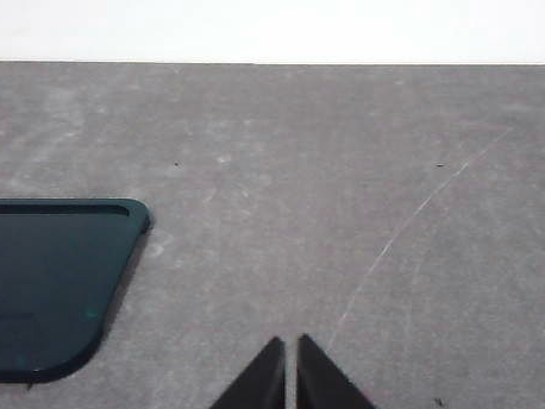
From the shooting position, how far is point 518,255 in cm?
34.5

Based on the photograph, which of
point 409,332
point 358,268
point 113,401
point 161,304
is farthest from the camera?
point 358,268

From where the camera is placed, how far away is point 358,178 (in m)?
0.436

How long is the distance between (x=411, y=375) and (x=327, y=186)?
194 mm

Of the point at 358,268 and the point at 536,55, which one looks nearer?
the point at 358,268

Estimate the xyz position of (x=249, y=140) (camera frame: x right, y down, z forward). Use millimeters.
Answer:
(-21, -59, 502)

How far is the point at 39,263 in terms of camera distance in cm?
33.8

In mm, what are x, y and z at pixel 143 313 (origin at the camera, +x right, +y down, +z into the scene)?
(-73, 61, 302)

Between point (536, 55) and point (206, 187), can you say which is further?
point (536, 55)

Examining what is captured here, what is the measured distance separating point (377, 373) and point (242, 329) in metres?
0.076

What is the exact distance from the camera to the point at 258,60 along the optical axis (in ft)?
2.279

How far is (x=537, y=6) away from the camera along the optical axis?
0.648 metres

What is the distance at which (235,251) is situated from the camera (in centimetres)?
35.3

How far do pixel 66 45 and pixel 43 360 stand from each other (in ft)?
1.748

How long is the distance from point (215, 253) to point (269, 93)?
12.04 inches

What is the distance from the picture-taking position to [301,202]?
1.329 ft

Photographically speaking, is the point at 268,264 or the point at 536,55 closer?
the point at 268,264

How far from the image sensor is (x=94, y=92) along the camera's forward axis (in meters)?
0.611

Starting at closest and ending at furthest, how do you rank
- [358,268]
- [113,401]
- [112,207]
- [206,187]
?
[113,401] → [358,268] → [112,207] → [206,187]

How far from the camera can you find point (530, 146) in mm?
485

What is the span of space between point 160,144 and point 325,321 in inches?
10.56

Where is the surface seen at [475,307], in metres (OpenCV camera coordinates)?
(0.116, 0.059, 0.303)

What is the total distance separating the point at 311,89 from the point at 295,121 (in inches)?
3.92
